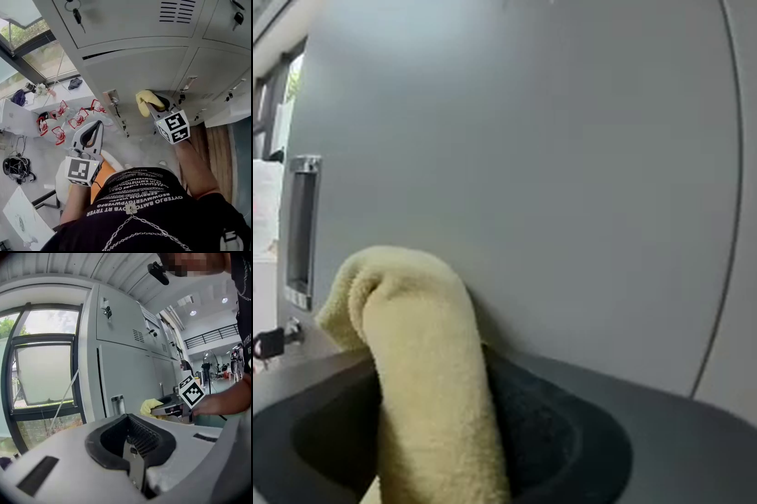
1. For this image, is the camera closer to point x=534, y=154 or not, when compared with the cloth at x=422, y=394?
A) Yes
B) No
B
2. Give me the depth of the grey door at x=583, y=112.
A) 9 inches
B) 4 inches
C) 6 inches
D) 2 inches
B
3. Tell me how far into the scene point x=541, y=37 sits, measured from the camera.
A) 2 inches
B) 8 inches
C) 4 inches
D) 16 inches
C
